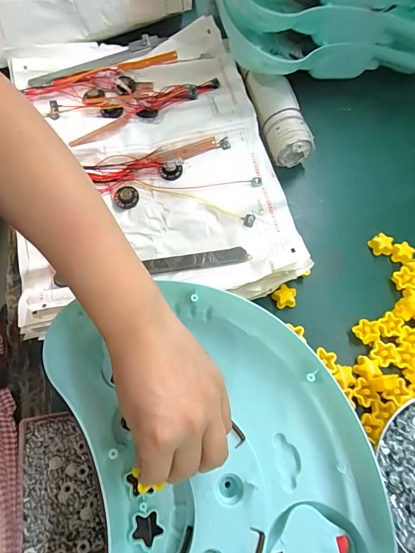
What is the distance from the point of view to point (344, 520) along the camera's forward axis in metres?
0.268

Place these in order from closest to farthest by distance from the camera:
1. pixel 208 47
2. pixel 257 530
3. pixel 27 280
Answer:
1. pixel 257 530
2. pixel 27 280
3. pixel 208 47

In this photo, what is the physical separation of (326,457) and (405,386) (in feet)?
0.415

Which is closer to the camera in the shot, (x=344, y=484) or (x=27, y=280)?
(x=344, y=484)

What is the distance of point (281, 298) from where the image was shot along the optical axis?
37.9cm

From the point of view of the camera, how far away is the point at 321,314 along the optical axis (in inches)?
15.42

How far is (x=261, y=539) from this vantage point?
0.261 m

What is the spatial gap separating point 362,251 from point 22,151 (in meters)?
0.367

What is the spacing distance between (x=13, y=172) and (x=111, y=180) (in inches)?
7.21

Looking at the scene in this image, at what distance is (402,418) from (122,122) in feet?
1.402

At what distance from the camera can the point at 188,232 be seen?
1.309 ft

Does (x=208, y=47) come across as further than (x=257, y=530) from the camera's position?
Yes

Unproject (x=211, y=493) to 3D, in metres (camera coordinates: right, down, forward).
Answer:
(0.003, 0.166, 0.269)

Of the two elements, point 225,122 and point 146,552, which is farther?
point 225,122

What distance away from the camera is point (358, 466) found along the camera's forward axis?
270 mm

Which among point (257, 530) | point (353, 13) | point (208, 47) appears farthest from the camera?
point (208, 47)

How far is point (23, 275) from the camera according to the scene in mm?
373

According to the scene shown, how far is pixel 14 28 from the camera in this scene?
481mm

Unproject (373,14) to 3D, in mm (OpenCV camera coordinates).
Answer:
(199, -314, 423)

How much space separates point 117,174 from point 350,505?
0.385 m

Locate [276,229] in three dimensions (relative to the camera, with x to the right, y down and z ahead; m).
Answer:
(0.077, -0.053, 0.390)

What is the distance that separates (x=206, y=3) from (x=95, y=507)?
27.42 inches

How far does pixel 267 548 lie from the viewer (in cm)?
26.3
